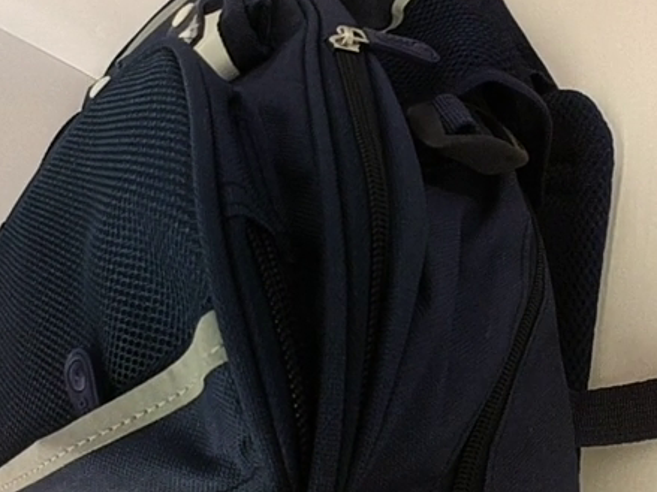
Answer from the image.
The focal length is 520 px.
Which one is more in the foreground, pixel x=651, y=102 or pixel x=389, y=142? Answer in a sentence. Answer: Of pixel x=651, y=102 and pixel x=389, y=142, the shallower in depth is pixel x=389, y=142.
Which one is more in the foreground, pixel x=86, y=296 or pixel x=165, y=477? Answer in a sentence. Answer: Of pixel x=86, y=296 and pixel x=165, y=477, the shallower in depth is pixel x=165, y=477.
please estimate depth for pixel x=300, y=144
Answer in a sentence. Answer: By my estimate, pixel x=300, y=144 is 108 mm from the camera.
